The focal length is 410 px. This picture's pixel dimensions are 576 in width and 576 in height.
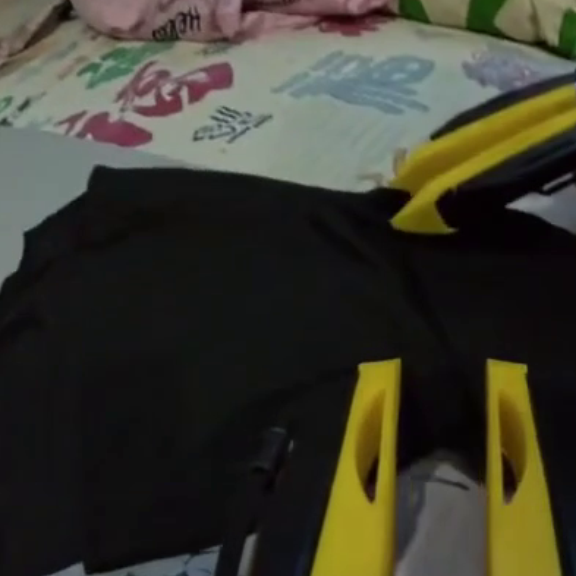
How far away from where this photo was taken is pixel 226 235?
37.2cm

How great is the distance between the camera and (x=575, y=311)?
0.838 feet

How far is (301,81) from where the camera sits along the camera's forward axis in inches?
23.05

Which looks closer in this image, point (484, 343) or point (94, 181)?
point (484, 343)

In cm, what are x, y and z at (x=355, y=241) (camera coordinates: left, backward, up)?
(-5.5, -34.2, 3.9)

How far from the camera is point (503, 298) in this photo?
28.1 centimetres

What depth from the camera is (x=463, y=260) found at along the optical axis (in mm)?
311

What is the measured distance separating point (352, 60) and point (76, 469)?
0.640 metres

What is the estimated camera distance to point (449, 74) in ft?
1.809

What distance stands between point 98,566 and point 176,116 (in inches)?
21.11

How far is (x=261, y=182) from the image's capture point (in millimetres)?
399

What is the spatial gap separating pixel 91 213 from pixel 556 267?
451 millimetres

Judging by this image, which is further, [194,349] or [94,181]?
[94,181]

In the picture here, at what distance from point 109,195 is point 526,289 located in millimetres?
414

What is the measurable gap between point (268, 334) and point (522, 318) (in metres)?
0.188

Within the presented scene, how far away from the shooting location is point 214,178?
41.2cm

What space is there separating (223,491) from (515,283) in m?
0.261

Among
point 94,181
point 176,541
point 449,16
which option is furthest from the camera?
point 449,16

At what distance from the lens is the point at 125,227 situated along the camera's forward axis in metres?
0.404

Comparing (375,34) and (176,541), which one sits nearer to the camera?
(176,541)

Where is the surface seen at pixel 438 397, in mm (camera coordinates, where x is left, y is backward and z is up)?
(-96, -246, -71)

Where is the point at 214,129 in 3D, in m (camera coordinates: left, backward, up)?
(0.103, -0.530, 0.201)

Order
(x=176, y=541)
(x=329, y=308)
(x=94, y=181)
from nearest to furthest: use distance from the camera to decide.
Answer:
(x=176, y=541) < (x=329, y=308) < (x=94, y=181)
